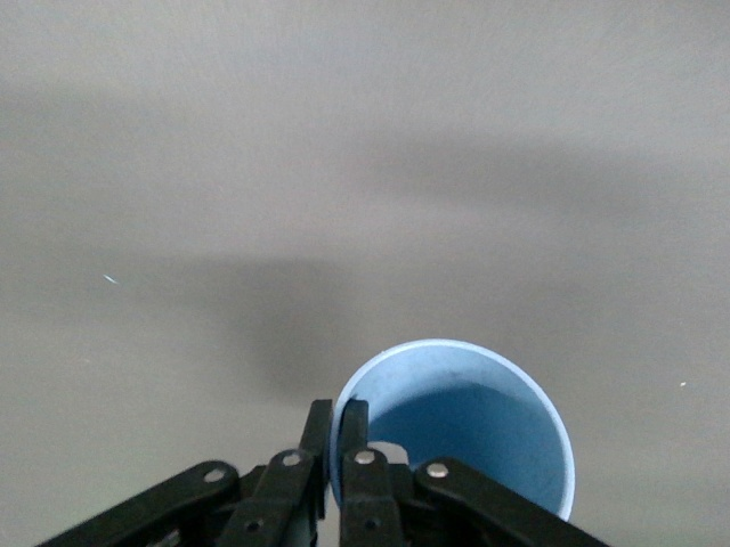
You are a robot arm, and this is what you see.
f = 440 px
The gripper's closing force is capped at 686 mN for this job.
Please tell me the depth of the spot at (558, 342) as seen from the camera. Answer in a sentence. From the viewpoint of this photo, the spot at (558, 342) is 0.322 metres away.
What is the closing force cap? The closing force is capped at 686 mN.
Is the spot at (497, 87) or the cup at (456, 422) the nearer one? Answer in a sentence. In the comparison between the spot at (497, 87) and the cup at (456, 422), the closer to the camera is the cup at (456, 422).
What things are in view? A blue cup, a black gripper and a grey surface.
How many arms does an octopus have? An octopus has eight arms.
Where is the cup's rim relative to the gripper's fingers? The cup's rim is between the two gripper fingers.
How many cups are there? There is one cup.
